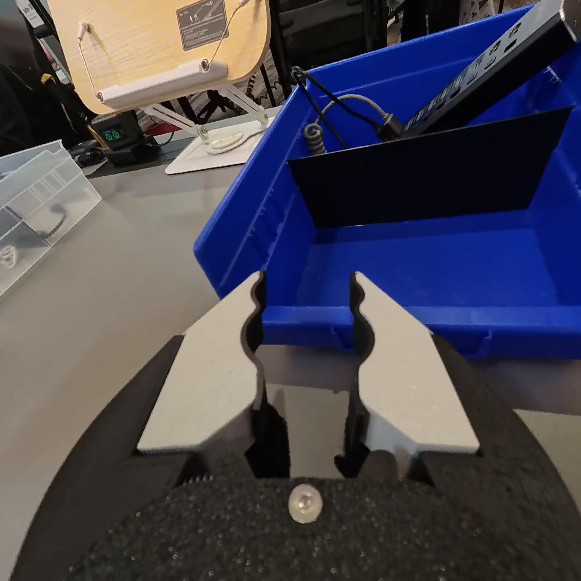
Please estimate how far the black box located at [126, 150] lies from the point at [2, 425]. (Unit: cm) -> ~56.9 centimeters
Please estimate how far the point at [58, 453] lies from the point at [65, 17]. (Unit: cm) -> ~56.9 centimeters
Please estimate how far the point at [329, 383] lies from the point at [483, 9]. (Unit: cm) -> ~233.6 centimeters
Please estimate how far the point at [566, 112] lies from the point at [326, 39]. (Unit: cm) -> ~172.0 centimeters
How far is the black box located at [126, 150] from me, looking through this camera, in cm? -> ~65.3 centimeters
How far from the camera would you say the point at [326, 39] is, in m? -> ~1.480 meters
